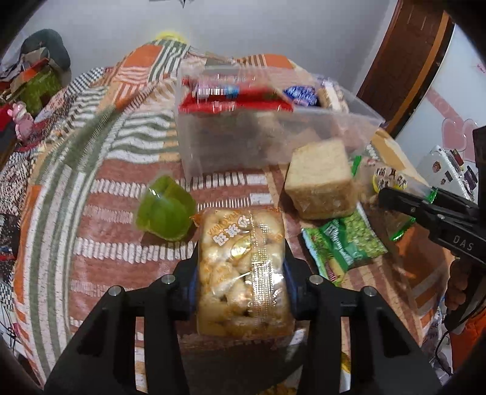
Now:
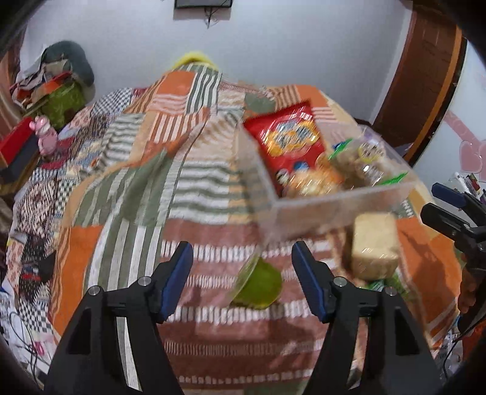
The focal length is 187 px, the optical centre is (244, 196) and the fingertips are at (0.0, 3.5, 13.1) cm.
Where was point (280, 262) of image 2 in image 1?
[202, 195]
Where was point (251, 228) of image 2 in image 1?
[179, 164]
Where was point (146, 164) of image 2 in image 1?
[95, 118]
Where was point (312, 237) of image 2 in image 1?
[244, 170]
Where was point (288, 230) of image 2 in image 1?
[208, 156]
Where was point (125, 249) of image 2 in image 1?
[65, 193]
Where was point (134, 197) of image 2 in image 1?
[79, 144]
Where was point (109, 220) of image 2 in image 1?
[54, 167]
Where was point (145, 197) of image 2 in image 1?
[90, 146]
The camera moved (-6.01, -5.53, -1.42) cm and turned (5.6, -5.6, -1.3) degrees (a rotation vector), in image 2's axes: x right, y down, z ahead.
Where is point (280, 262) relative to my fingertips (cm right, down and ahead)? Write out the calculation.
In image 1: (202, 195)
Lens distortion: small
With the camera's turn undone = (202, 195) rotated by (-5.6, 5.6, 1.3) degrees = (221, 212)
Parallax in x = 221 − 280 = -59 px
Pixels from centre = 221 − 244 = -23 px
Depth = (focal length × move right − pixels from centre × move ahead) / parallax = (187 × (-6.01) − (-23) × (-1.42)) / (-59) = (-1123.87 − 32.66) / (-59) = -1156.53 / (-59) = 19.6 cm
Right of the camera ≈ 4.0 cm
Down from the camera ≈ 7.2 cm
From the fingertips = (right, down, depth) − fingertips = (4.0, 7.2, 19.6) − (0.0, 3.5, 13.1) = (4.0, 3.7, 6.5) cm
Between the fingers? no
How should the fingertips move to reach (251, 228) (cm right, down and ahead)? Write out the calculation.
In image 1: (179, 164)
Lens distortion: small
With the camera's turn undone = (179, 164) rotated by (-5.6, 5.6, 1.3) degrees = (200, 182)
Parallax in x = 200 − 251 = -51 px
Pixels from centre = 200 − 244 = -44 px
Depth = (focal length × move right − pixels from centre × move ahead) / parallax = (187 × (-6.01) − (-44) × (-1.42)) / (-51) = (-1123.87 − 62.48) / (-51) = -1186.35 / (-51) = 23.3 cm
Right of the camera = (x − centre x) × depth / focal length = (251 − 244) × 23.3 / 187 = 0.9 cm
Down from the camera = (y − centre y) × depth / focal length = (228 − 196) × 23.3 / 187 = 4.0 cm
From the fingertips = (right, down, depth) − fingertips = (0.9, 4.0, 23.3) − (0.0, 3.5, 13.1) = (0.9, 0.5, 10.2) cm
Between the fingers? no
